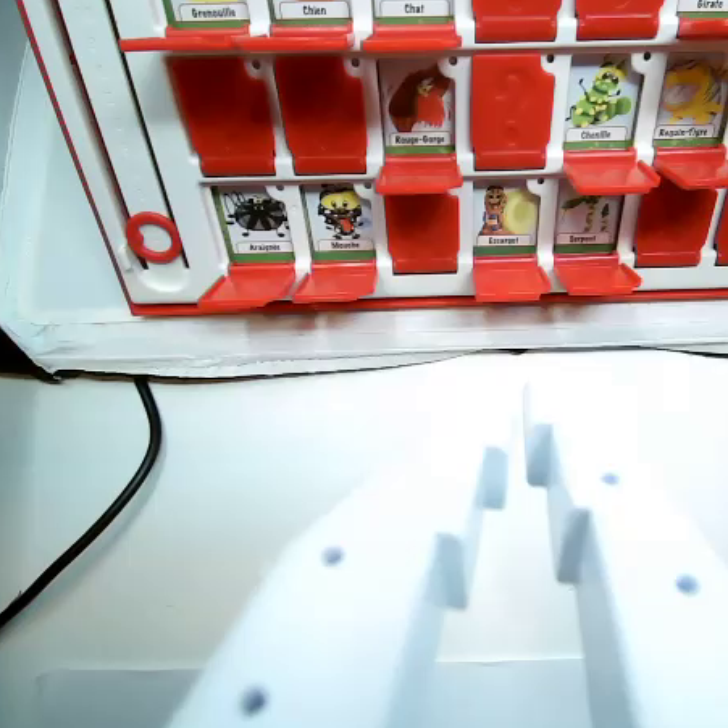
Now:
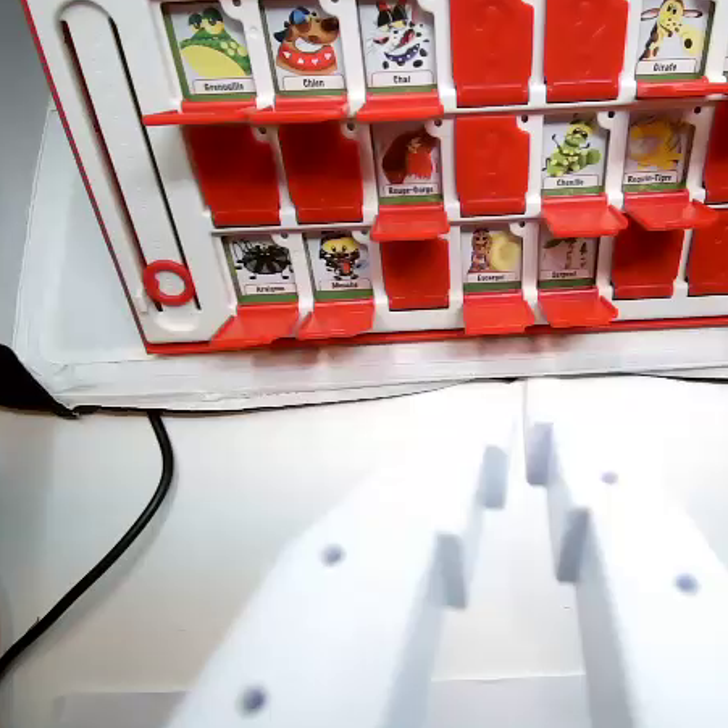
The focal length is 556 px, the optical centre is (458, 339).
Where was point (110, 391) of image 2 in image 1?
[93, 354]
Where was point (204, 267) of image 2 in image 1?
[192, 221]
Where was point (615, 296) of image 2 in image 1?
[638, 263]
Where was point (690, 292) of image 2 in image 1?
[718, 261]
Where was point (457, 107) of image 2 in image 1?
[475, 42]
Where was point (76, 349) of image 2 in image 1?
[56, 308]
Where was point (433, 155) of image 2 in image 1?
[446, 100]
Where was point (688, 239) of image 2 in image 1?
[720, 202]
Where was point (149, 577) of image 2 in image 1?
[136, 550]
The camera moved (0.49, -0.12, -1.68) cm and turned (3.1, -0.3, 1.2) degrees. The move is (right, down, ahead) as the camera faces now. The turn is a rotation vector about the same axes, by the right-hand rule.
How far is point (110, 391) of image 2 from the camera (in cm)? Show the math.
In image 1: (93, 354)
Lens distortion: small
With the camera's turn undone = (93, 354) rotated by (-3.1, 0.3, -1.2) degrees = (97, 392)
Disparity in x = 97 − 110 = -13 px
Pixels from centre = 97 − 458 = -361 px
Depth = (focal length × move right − pixels from centre × move ahead) ÷ disparity = (556 × 0.49 − (-361) × (-1.68)) ÷ (-13) = (272.44 − 606.48) ÷ (-13) = -334.04 ÷ (-13) = 25.7 cm
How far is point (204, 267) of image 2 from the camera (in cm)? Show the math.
In image 1: (192, 221)
Lens distortion: small
With the camera's turn undone = (192, 221) rotated by (-3.1, 0.3, -1.2) degrees = (196, 258)
Disparity in y = 258 − 267 = -9 px, too small to triangulate
Depth by eye ≈ 22.7 cm
